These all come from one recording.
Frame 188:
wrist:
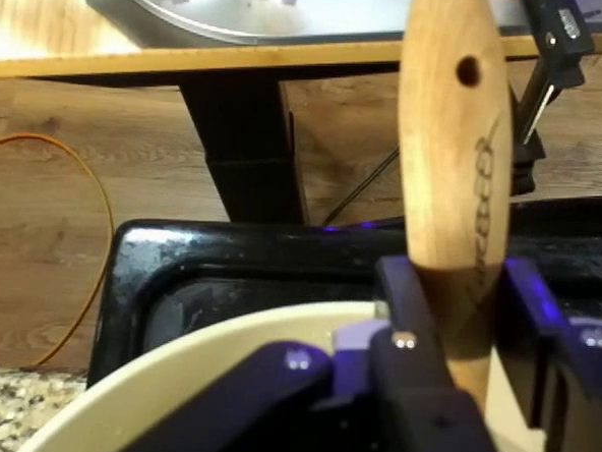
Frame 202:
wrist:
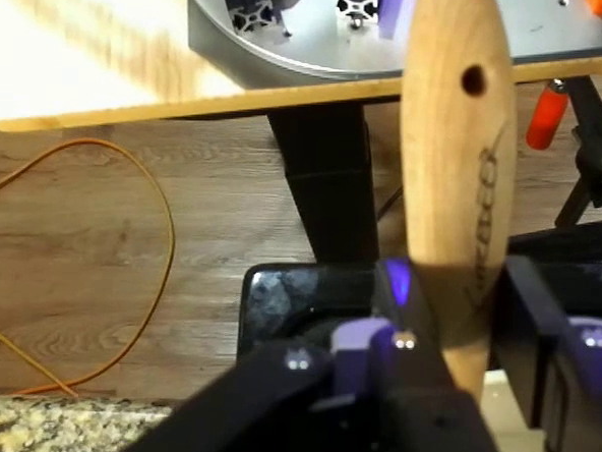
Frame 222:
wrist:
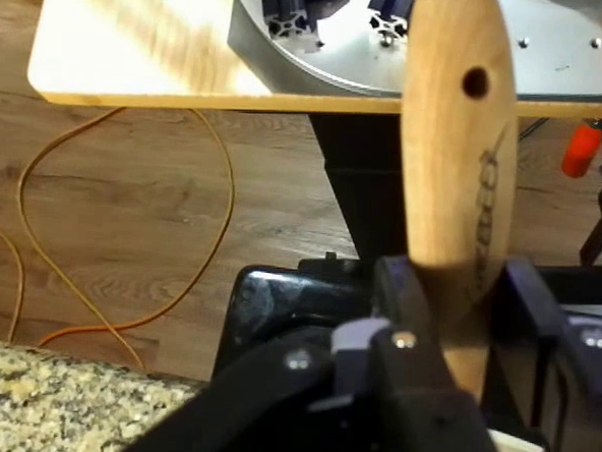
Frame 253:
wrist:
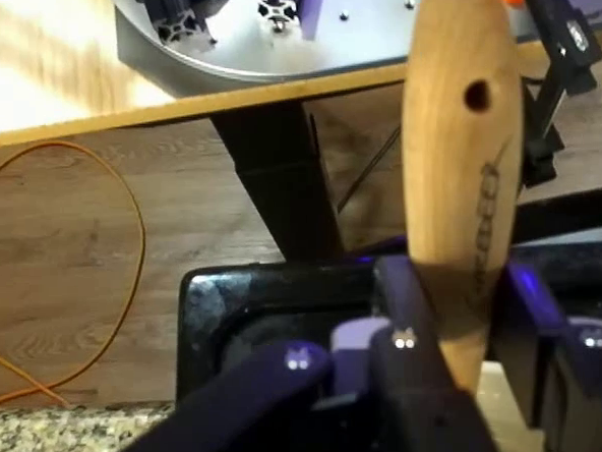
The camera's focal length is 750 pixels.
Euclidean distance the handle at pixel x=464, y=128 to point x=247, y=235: 1251 millimeters.
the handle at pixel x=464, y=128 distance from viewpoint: 145 millimeters.
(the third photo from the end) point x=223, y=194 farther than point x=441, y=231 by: 1260 millimeters.
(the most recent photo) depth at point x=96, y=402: 1323 millimeters.
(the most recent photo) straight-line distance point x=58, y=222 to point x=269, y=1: 1108 millimeters.
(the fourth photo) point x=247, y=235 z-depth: 1389 millimeters.
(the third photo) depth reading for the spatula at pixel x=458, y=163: 152 millimeters.
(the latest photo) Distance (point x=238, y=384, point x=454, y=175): 64 millimeters.
